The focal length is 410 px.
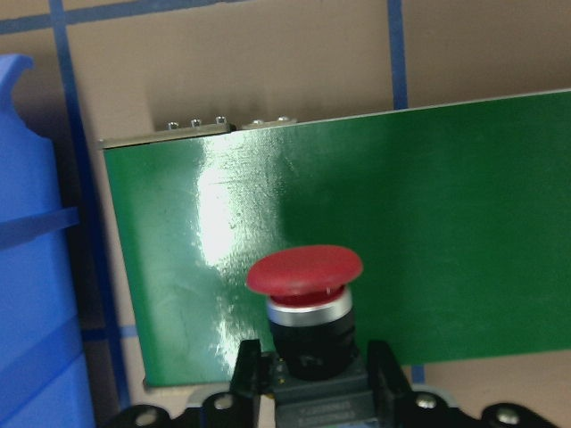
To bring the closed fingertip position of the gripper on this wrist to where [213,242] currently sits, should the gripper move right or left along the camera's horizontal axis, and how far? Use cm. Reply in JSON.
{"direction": "left", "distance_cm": 5.3}

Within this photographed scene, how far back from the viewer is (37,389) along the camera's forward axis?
0.26 m

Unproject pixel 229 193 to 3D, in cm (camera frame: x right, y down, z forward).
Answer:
(-3.2, -1.0, 22.3)

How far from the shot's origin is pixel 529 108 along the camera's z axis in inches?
8.36

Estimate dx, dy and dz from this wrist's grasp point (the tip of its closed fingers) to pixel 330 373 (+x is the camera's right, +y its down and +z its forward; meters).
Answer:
(0.002, -0.004, -0.021)

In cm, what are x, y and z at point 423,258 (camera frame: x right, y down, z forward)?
(7.3, 2.4, 22.5)

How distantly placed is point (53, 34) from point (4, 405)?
0.24 m

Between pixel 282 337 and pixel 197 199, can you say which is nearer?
pixel 282 337

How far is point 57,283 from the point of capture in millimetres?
284

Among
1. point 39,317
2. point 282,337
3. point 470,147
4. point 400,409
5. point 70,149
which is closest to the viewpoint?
point 400,409

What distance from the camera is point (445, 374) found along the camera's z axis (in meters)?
0.31

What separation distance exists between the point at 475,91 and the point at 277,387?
232 mm

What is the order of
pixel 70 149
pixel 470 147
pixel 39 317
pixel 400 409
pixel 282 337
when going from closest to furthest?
pixel 400 409
pixel 282 337
pixel 470 147
pixel 39 317
pixel 70 149

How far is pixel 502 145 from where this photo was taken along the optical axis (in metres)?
0.22

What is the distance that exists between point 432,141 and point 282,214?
8.8cm

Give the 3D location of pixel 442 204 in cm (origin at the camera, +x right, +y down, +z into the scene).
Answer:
(8.2, -0.5, 22.1)

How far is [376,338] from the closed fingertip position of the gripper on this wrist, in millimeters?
81

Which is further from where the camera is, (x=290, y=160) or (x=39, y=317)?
(x=39, y=317)

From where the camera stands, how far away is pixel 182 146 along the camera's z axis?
0.722 ft

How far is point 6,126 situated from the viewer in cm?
23.9

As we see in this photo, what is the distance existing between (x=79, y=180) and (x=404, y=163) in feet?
0.74

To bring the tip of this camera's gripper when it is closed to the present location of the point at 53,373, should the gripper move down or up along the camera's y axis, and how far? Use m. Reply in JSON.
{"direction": "down", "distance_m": 0.050}

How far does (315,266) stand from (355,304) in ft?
0.30

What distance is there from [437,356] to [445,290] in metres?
0.04

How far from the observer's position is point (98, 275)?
1.006 feet

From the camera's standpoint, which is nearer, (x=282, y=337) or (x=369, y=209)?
(x=282, y=337)

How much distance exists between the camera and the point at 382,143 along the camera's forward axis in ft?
0.71
